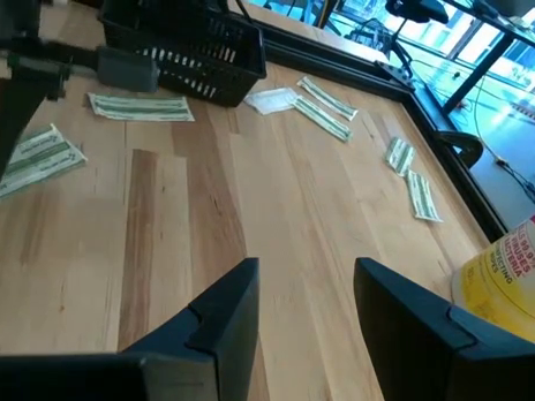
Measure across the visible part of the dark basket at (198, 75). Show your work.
Real span: about 15.4 cm
Edges: (99, 18), (265, 75)
Span in the image = sqrt((265 - 99)^2 + (75 - 18)^2) = 176 px
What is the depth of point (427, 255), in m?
0.379
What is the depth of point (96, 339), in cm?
20.6
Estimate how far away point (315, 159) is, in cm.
40.7
